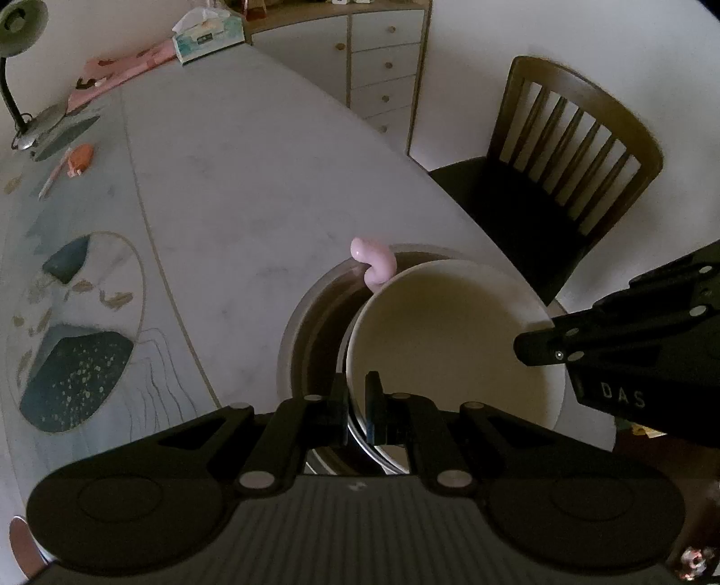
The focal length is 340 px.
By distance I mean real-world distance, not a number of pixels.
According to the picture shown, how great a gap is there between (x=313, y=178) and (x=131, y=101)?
53.2 cm

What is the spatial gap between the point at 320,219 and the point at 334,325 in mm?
139

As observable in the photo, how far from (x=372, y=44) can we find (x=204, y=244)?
908mm

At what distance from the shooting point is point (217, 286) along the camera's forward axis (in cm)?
29.7

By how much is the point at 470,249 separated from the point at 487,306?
15.4 cm

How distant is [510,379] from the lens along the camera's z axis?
0.174 meters

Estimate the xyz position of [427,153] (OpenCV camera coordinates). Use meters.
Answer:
(0.293, -0.606, 1.287)

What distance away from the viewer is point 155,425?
9.20 inches

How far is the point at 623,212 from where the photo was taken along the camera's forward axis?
627 mm

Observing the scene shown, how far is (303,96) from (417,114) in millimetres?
902

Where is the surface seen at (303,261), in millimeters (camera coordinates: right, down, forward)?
(-49, -36, 311)

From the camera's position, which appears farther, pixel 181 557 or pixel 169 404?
pixel 169 404

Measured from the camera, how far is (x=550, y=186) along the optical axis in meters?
0.818

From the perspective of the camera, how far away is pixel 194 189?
359 millimetres

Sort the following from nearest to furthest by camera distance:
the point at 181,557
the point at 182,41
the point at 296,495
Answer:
the point at 181,557 → the point at 296,495 → the point at 182,41

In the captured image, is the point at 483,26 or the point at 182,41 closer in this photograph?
the point at 182,41

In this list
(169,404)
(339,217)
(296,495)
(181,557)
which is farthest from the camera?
(339,217)

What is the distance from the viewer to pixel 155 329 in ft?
0.902

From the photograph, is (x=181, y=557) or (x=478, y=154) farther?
(x=478, y=154)

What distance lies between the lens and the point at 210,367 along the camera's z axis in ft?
0.856

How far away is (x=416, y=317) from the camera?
186mm

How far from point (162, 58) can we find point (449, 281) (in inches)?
35.40

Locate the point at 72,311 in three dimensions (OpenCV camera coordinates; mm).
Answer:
(-321, 13, 279)
